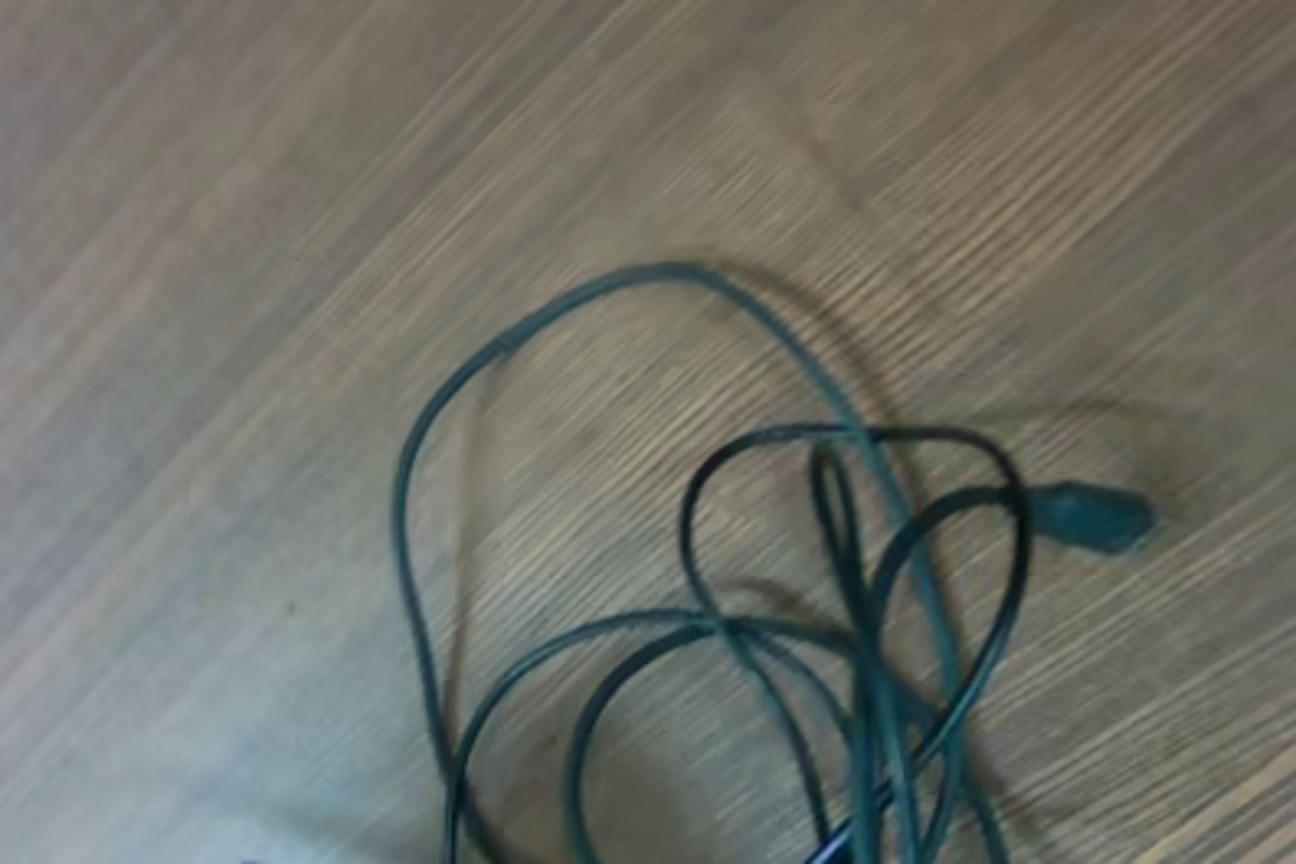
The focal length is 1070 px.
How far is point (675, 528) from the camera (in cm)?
28.3
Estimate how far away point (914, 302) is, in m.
0.266
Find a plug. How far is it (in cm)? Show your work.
Pixel: (1098, 518)
Endpoints: (1029, 507), (1155, 528)
Apparent size = √((1155 - 1029)² + (528 - 507)²) = 128 px
True size ≈ 2.9 cm
Distance = focal length · true size / apparent size = 1070 · 2.9 / 128 = 24.2 cm
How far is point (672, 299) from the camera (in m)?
0.289
